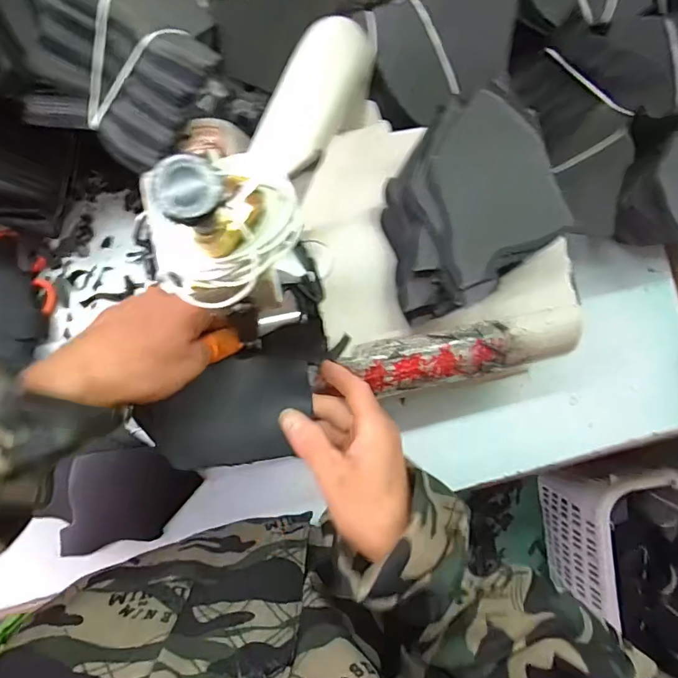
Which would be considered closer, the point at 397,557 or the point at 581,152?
the point at 397,557

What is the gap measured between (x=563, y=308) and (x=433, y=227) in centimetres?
14.2

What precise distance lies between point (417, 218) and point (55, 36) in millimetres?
297

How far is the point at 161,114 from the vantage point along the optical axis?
0.347 m

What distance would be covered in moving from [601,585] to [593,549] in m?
0.073

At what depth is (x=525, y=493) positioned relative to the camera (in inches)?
52.08

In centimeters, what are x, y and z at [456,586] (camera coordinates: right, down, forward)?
(7.1, 14.8, 27.3)

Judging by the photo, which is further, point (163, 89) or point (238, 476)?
point (238, 476)

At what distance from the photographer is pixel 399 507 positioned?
0.961ft

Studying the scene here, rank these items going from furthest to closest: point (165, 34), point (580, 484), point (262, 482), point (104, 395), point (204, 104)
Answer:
point (580, 484) > point (262, 482) > point (204, 104) > point (165, 34) > point (104, 395)

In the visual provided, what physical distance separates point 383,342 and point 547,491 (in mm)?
1125

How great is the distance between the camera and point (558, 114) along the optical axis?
41.2cm

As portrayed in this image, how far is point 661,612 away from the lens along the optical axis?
3.941 feet

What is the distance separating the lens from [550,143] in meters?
0.399

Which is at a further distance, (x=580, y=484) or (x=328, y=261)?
(x=580, y=484)

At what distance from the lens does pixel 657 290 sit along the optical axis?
0.551 meters

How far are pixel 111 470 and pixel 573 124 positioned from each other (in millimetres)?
556

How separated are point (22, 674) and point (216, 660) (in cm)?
10.4

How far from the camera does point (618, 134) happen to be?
43.4 cm

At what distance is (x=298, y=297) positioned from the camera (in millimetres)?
373

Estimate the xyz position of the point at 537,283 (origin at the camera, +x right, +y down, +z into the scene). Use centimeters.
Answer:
(16.7, -4.6, 38.4)

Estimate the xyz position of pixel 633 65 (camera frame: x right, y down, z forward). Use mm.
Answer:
(249, -232, 386)

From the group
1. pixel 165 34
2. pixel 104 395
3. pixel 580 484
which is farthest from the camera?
pixel 580 484
